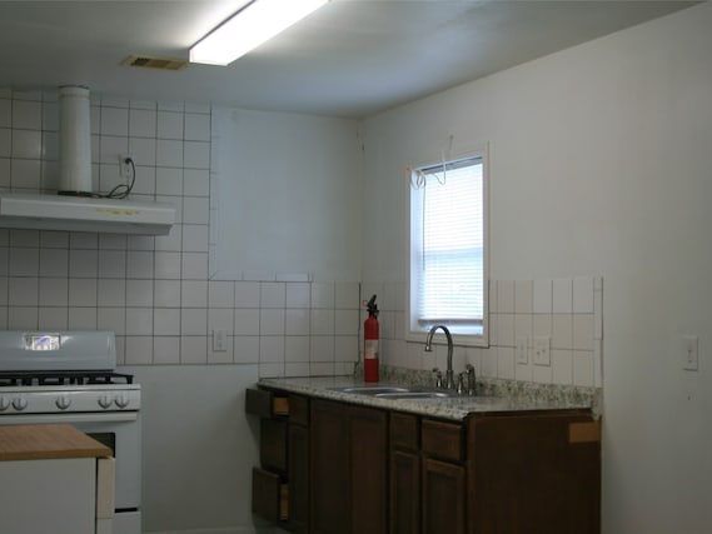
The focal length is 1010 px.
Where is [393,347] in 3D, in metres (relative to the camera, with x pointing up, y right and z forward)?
(-0.46, 0.21, 5.76)

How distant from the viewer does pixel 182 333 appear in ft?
18.6

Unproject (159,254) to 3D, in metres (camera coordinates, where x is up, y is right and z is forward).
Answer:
(0.07, -1.10, 5.66)

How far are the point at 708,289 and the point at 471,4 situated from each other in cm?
138

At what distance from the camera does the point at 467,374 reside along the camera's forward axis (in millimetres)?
4914

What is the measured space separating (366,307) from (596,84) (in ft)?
7.64

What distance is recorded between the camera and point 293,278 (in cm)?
599

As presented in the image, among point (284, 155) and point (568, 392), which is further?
point (284, 155)

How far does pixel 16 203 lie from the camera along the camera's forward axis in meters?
4.84

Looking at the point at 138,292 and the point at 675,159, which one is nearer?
the point at 675,159

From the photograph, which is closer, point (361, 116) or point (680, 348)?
point (680, 348)

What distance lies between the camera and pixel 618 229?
4085 millimetres

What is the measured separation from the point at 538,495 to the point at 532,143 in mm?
1609

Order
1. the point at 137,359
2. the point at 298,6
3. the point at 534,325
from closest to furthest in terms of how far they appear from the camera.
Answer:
1. the point at 298,6
2. the point at 534,325
3. the point at 137,359

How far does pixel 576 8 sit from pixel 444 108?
153 cm

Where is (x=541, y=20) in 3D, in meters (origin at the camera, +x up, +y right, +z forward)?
(0.98, 0.74, 4.00)

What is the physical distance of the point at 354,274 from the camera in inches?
243

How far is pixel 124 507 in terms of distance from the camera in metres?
4.97

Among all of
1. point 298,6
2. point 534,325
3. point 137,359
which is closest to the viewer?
point 298,6

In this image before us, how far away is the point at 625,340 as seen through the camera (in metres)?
4.02

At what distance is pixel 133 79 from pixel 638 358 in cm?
289

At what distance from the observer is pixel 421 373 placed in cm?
542

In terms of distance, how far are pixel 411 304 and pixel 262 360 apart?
3.17 feet
